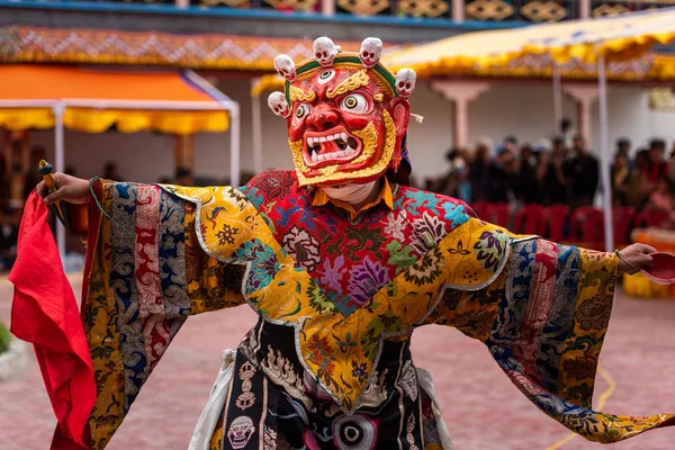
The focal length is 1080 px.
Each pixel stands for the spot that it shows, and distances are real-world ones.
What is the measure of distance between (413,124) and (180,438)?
13.8 meters

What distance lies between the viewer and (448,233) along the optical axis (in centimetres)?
317

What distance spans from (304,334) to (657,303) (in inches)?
284

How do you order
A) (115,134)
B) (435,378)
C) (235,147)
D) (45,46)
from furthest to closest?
1. (115,134)
2. (45,46)
3. (235,147)
4. (435,378)

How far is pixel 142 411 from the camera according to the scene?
5676 millimetres

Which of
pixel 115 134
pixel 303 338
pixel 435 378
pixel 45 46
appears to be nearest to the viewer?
pixel 303 338

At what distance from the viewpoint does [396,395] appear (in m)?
3.16

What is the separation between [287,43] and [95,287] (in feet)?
44.2

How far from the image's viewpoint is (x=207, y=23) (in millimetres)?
16250

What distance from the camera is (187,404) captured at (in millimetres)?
5801

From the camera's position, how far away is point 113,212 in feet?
10.4

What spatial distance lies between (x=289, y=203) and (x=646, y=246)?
1.08 metres

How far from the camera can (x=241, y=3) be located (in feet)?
55.0

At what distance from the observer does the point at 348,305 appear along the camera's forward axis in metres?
3.06

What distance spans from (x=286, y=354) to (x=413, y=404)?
16.9 inches

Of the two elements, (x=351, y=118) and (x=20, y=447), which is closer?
(x=351, y=118)

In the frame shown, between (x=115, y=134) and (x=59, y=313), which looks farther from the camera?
(x=115, y=134)

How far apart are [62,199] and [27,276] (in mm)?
238

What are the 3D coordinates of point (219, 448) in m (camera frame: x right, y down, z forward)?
(-0.34, 0.64, 3.10)

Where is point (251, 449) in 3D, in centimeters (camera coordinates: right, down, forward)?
(-24, 62, 300)

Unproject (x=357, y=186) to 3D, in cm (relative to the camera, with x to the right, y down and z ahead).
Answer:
(6, -11, 307)

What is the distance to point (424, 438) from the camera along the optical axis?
3.33 m

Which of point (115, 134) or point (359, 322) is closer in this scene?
point (359, 322)
